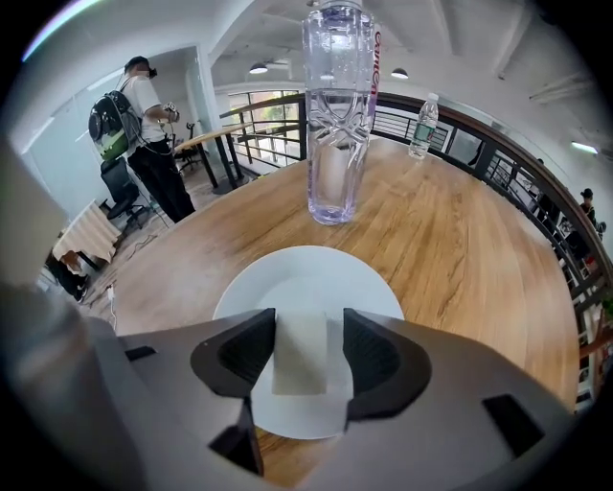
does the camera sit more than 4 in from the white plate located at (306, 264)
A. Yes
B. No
A
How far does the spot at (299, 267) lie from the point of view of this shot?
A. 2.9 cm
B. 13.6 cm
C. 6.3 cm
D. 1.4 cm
B
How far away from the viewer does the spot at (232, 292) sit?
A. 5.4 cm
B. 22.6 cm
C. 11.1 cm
C
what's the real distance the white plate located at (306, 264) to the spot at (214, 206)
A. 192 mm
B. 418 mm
A
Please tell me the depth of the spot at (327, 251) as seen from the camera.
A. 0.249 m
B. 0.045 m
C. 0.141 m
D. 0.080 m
C
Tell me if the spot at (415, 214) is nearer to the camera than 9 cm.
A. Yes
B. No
B
